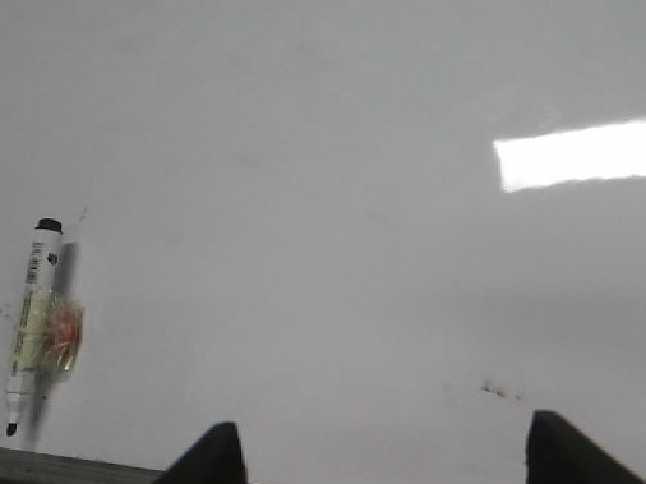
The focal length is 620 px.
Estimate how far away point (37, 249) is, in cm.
38.6
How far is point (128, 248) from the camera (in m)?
0.396
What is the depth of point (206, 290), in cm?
36.8
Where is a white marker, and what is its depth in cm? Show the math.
Position in the image: (27, 351)
Edges: (12, 435), (50, 219)
Size in pixels = √((50 − 12)² + (435 − 219)²) = 219 px
True size ≈ 13.2 cm
Depth = focal length × true size / size in pixels = 620 × 13.2 / 219 = 37.4 cm
